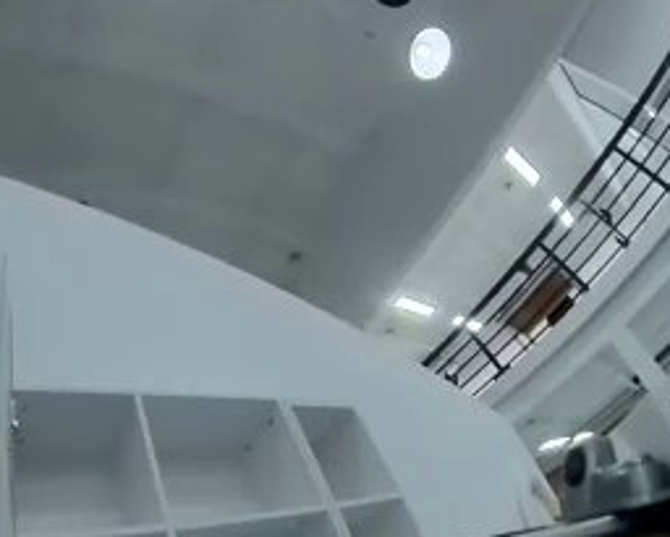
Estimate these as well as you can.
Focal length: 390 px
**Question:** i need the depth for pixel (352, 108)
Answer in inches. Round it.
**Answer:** about 204 inches

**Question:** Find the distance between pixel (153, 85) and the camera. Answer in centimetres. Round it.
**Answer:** about 388 centimetres

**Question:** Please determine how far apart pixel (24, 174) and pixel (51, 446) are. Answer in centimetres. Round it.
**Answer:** about 396 centimetres

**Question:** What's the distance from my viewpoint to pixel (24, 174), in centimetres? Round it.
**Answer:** about 341 centimetres

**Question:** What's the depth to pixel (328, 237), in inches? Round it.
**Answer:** about 247 inches

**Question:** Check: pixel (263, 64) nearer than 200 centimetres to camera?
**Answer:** no

